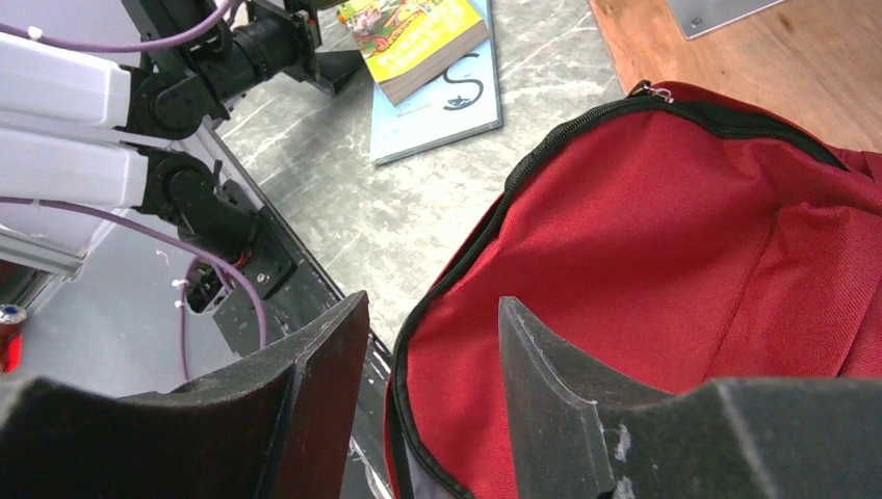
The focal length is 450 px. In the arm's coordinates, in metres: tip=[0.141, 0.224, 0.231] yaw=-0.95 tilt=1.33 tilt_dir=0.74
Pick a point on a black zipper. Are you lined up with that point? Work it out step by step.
Black zipper: pixel (647, 98)
Spot straight below the gripper: (572, 389)
Offset right in the image: about 0.084 m
Offset up in the image: about 0.138 m
Image right, in the arm's axes = (cos(yaw), sin(yaw)) = (cos(-0.95), sin(-0.95)) = (0.582, -0.813)
Image up, in the arm's axes = (-sin(yaw), cos(yaw)) = (0.813, 0.582)
Move = offset right * image right + offset up * image up = 0.084 * (0.582, -0.813) + 0.138 * (0.813, 0.582) = (0.161, 0.012) m
New position = tip + move = (0.141, 0.224) + (0.161, 0.012) = (0.302, 0.236) m
Distance to move = sqrt(0.161^2 + 0.012^2) = 0.161 m
Lined up (within 0.02 m)? 0.161 >= 0.02, so no
